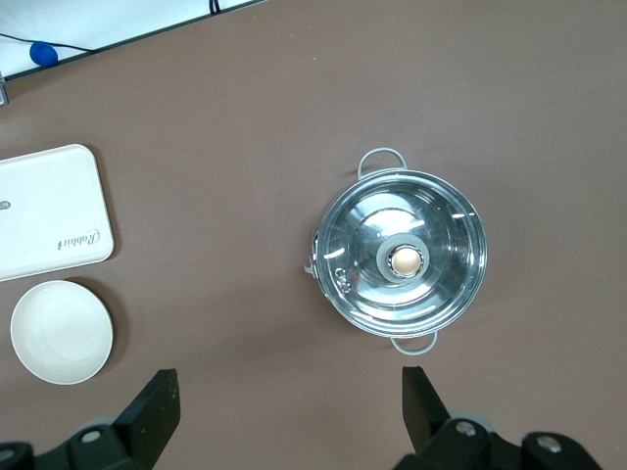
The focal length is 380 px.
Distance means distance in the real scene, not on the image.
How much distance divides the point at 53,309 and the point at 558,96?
0.990 metres

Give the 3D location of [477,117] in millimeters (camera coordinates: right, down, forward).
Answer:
(274, -202, 640)

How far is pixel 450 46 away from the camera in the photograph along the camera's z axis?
2.081 feet

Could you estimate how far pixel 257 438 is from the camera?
713 millimetres

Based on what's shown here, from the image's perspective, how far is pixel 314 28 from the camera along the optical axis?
64.9cm

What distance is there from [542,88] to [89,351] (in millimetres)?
943

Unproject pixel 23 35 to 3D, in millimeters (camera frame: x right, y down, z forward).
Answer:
(-536, -368, 689)

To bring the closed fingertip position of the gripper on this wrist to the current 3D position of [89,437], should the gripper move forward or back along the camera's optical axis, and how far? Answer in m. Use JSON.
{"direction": "back", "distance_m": 0.062}

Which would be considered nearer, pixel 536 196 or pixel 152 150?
pixel 536 196

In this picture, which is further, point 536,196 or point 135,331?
point 135,331

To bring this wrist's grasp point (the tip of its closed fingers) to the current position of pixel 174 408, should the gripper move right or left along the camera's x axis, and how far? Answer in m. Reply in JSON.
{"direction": "left", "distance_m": 0.044}

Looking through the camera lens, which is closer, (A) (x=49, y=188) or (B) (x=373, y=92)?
(B) (x=373, y=92)

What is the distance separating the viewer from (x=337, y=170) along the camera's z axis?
2.182 ft

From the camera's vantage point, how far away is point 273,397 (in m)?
0.705

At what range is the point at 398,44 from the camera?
0.641 metres

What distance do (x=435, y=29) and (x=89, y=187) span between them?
67.6 cm

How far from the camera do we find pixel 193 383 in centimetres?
71.5

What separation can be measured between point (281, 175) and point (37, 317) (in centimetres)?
54.7

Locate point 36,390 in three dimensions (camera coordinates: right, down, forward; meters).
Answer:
(-0.551, 0.304, 0.742)

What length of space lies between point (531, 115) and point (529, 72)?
0.069m

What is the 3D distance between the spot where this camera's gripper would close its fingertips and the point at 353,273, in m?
0.439

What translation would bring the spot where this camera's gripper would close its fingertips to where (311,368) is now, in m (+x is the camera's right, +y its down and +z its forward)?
(0.002, 0.183, 0.531)

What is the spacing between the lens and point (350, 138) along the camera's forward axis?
0.659 m

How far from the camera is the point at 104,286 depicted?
0.715 m

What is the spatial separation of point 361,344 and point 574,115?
534 mm
